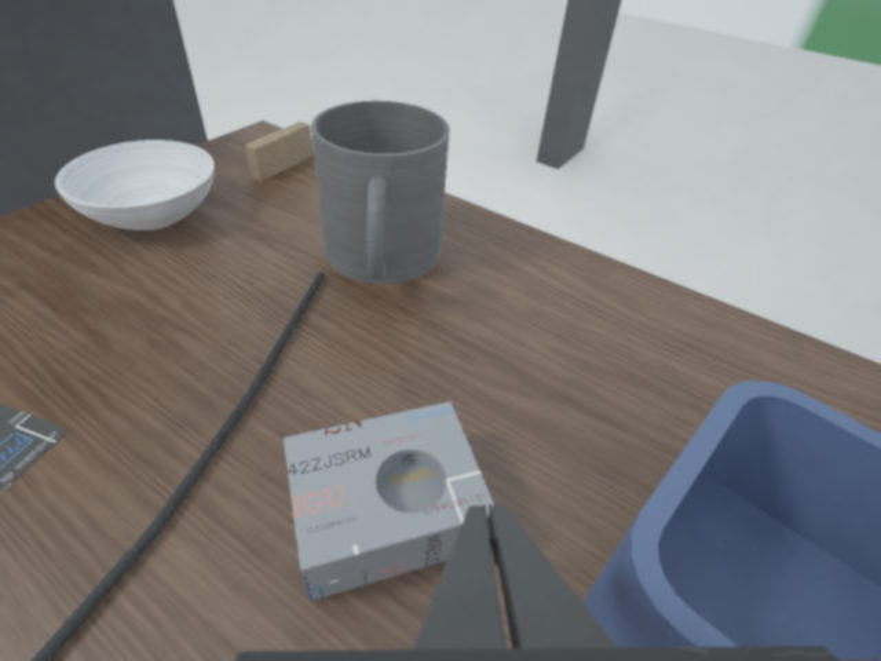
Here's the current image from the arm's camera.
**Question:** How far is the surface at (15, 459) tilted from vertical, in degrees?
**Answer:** 90 deg

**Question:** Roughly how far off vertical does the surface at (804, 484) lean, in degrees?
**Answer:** 0 deg

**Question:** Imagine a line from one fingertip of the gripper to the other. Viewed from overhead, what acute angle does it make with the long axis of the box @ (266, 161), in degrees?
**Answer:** 58 deg

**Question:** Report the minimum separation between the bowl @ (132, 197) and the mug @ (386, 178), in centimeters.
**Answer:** 8.8 cm

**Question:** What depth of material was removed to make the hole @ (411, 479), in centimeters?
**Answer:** 1.2 cm

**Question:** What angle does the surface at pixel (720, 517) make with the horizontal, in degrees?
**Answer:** 0 deg

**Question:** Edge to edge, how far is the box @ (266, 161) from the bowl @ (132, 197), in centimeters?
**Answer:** 3.8 cm

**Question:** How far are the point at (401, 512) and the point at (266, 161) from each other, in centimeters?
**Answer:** 35.5 cm

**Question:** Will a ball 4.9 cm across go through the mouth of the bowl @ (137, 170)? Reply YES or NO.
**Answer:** YES

